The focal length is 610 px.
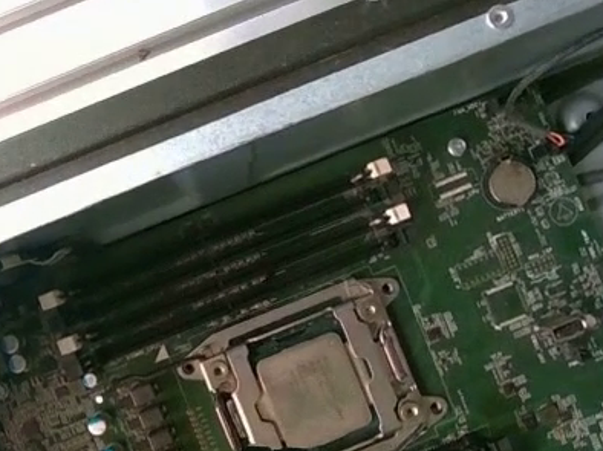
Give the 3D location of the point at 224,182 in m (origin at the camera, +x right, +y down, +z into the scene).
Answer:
(-0.030, -0.016, 0.232)

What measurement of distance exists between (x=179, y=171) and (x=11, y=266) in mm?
129

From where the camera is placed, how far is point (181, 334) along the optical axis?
261 mm

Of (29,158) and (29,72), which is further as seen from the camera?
(29,72)

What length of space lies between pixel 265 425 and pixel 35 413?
0.101 meters

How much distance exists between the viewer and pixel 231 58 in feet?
0.390

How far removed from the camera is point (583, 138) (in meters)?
0.292

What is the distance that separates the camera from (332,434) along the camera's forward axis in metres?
0.256

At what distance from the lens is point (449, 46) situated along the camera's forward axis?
124 millimetres

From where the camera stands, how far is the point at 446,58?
0.124 m

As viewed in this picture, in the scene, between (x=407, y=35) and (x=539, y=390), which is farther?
(x=539, y=390)

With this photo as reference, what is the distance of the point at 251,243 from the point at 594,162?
0.167m

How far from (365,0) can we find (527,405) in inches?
8.39

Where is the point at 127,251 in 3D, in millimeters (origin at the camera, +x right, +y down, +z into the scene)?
(-77, 11, 261)

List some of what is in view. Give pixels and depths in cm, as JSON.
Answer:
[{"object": "cpu cover", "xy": [221, 382], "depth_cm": 25.8}]

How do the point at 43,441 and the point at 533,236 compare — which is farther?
the point at 533,236

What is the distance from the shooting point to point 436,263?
0.898ft

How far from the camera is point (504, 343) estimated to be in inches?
10.81
